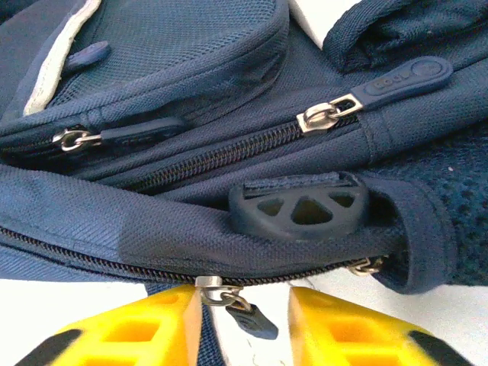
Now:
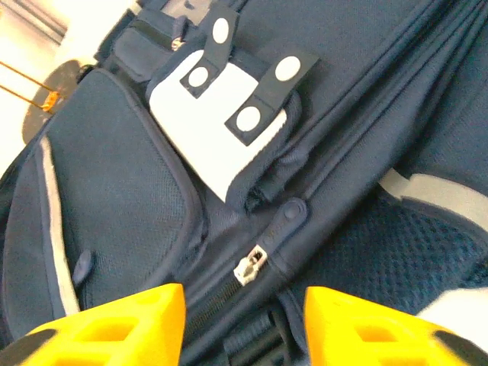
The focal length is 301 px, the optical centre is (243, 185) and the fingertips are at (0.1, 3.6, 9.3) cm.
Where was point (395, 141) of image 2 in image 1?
out of view
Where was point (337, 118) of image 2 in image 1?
out of view
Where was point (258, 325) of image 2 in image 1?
[316, 177]
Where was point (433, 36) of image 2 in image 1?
out of view
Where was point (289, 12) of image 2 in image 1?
out of view
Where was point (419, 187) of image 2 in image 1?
out of view
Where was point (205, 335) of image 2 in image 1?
[216, 178]
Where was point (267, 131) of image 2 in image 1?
out of view
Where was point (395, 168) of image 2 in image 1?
out of view
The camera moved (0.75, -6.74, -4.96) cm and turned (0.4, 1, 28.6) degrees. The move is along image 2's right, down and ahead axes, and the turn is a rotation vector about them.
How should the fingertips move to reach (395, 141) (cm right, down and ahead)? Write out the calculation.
Same point in image 1: out of view, so can't triangulate
Depth ~ 13.2 cm
Right of the camera = (x - centre x) * depth / focal length = (395 - 243) * 13.2 / 301 = 6.7 cm
Down from the camera = (y - centre y) * depth / focal length = (141 - 185) * 13.2 / 301 = -1.9 cm
From the fingertips = (right, down, depth) - fingertips = (6.7, -1.9, 13.2) - (0.1, 3.6, 9.3) = (6.6, -5.5, 3.9) cm
Between the fingers? no
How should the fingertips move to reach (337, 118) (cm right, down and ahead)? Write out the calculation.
Same point in image 1: out of view, so can't triangulate
Depth ~ 14.2 cm
Right of the camera = (x - centre x) * depth / focal length = (337 - 243) * 14.2 / 301 = 4.4 cm
Down from the camera = (y - centre y) * depth / focal length = (118 - 185) * 14.2 / 301 = -3.2 cm
From the fingertips = (right, down, depth) - fingertips = (4.4, -3.2, 14.2) - (0.1, 3.6, 9.3) = (4.3, -6.8, 4.9) cm
Between the fingers? no
